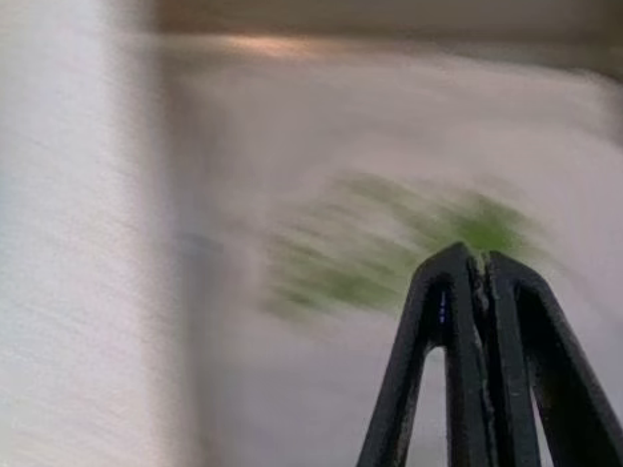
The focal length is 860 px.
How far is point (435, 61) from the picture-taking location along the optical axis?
689mm

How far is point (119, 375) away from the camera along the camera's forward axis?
16.14 inches

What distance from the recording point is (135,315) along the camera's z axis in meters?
0.423

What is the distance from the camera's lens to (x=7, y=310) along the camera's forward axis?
16.18 inches

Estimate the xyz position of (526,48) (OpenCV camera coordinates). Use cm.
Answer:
(17.4, -14.7, 69.6)

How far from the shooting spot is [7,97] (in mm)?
454

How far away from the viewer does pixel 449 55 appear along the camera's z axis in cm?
69.7

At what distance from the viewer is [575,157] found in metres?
0.632

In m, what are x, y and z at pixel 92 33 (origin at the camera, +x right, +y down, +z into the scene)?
(-0.113, -0.103, 0.479)

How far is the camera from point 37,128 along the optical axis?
451 millimetres

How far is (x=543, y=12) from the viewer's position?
66.2 cm
